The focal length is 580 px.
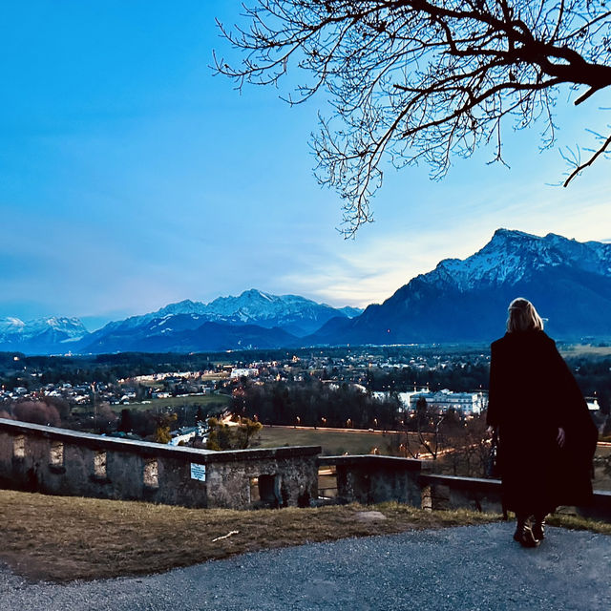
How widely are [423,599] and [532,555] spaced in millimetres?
1410

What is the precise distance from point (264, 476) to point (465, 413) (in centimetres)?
6199

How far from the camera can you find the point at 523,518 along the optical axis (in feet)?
17.0

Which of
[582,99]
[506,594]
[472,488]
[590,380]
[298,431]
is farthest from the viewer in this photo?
[590,380]

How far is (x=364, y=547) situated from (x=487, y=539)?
1.14 m

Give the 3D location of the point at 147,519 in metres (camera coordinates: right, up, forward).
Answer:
(-1.82, -2.47, 6.67)

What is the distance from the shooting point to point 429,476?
8570 mm

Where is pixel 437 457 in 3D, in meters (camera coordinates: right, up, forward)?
(11.43, -13.16, 50.06)

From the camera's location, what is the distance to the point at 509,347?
530cm

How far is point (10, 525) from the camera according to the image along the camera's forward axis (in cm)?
623

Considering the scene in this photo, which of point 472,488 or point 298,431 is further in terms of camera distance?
point 298,431

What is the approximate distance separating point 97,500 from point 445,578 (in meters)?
5.77

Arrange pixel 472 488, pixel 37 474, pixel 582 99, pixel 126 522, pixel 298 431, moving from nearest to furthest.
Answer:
pixel 582 99
pixel 126 522
pixel 472 488
pixel 37 474
pixel 298 431

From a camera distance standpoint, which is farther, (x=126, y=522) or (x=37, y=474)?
(x=37, y=474)

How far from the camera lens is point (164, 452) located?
857cm

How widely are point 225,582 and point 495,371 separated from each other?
117 inches

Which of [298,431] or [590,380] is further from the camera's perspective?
[590,380]

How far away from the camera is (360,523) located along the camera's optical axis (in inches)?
237

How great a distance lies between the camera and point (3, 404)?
6581 cm

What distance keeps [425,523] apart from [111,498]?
5.38 m

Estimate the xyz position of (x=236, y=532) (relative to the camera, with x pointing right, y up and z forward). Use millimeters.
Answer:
(-686, -2246, 5738)

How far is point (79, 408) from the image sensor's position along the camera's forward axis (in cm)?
7450

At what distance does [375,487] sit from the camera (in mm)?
9164
